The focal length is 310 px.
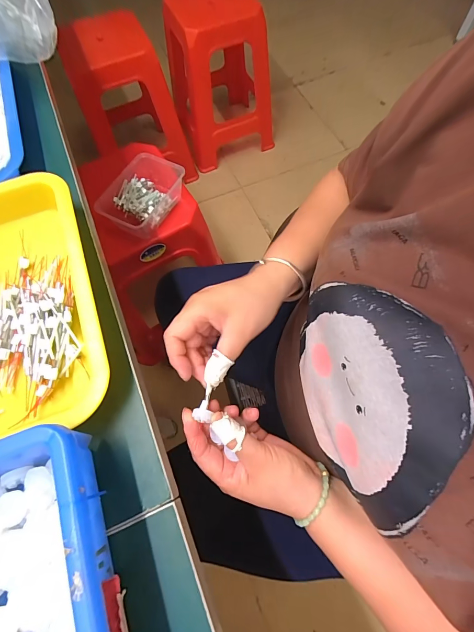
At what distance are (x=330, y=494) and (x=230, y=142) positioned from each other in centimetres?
133.3

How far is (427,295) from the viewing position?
0.697 ft

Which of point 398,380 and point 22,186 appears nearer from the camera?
point 398,380

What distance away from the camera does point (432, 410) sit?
19.9cm

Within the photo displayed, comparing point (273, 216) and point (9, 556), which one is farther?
point (273, 216)

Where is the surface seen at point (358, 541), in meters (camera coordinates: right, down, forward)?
(0.102, 0.189, 0.258)

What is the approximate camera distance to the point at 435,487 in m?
0.189

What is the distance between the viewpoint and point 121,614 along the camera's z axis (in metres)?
0.194

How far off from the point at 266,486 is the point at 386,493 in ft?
0.327

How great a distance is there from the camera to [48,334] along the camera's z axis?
26.3cm

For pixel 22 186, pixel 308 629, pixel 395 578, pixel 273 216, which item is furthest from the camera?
pixel 273 216

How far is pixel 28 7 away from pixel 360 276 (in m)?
0.531

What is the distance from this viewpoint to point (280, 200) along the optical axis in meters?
1.241

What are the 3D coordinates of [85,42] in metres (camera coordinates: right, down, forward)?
(-0.448, -0.807, 0.906)

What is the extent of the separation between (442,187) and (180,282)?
0.465 metres

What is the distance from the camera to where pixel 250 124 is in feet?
3.944

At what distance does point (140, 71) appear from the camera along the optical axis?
94.6 centimetres

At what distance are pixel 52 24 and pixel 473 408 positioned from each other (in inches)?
25.53

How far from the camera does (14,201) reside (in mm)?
311

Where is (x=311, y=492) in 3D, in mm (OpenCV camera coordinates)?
(66, 157, 274)

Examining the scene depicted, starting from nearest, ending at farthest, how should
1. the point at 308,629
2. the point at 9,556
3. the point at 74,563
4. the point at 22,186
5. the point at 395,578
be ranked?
1. the point at 74,563
2. the point at 9,556
3. the point at 395,578
4. the point at 22,186
5. the point at 308,629

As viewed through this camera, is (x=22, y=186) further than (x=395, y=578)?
Yes

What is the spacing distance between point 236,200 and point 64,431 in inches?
46.35
